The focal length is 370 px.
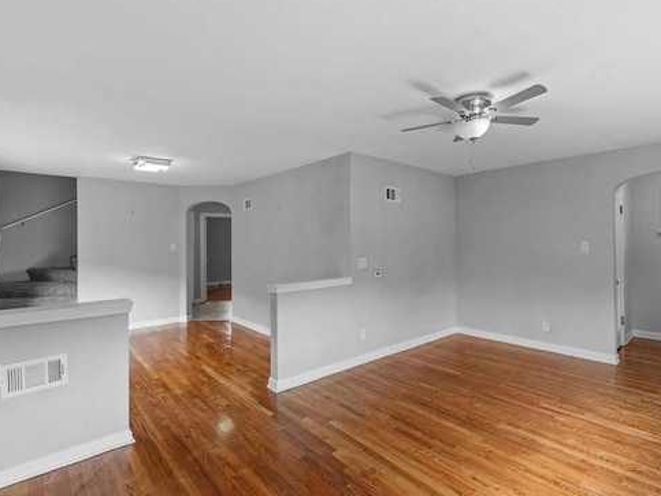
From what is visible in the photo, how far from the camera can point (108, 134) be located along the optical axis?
3.62 metres

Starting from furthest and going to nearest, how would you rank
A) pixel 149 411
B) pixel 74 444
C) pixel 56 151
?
pixel 56 151, pixel 149 411, pixel 74 444

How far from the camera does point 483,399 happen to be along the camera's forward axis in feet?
10.7

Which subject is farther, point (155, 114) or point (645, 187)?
point (645, 187)

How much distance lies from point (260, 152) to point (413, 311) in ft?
9.20

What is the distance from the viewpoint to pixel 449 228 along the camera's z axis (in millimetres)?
5475

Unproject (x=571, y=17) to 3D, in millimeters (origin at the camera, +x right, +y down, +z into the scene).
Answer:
(1086, -1036, 1539)

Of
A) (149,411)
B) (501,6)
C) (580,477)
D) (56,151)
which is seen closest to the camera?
(501,6)

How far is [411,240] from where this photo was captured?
485 cm

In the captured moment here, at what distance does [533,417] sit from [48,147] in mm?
5274

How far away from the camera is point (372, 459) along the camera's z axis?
8.03ft

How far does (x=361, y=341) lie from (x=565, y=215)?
2.98 meters

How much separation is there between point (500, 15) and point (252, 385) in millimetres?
3645

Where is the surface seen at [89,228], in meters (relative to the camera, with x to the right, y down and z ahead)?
(-3.66, -0.31, 6.09)

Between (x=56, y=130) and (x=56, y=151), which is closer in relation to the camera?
(x=56, y=130)

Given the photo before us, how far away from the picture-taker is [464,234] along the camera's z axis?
5.48 metres

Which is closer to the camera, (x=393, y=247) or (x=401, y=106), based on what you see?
(x=401, y=106)

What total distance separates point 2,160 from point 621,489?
6683 mm

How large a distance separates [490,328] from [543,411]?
89.2 inches

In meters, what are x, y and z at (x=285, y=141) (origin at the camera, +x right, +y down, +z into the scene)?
(-0.43, -1.07, 3.76)

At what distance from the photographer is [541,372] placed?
12.7ft

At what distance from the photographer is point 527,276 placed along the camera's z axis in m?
4.75

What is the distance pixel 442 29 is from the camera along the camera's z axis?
170 centimetres
